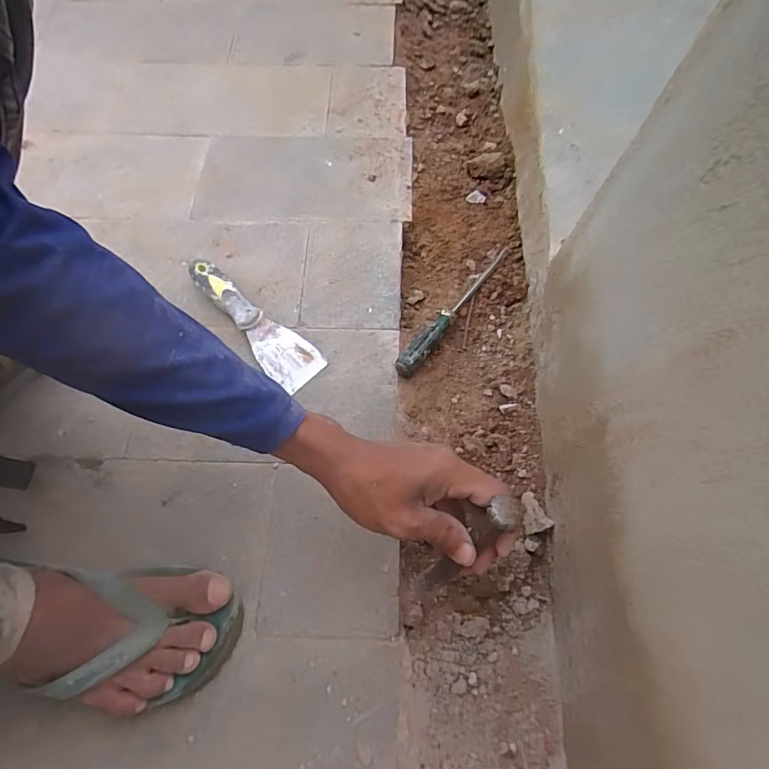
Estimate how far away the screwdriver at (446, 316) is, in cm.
52.1
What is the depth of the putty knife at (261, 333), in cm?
50.9
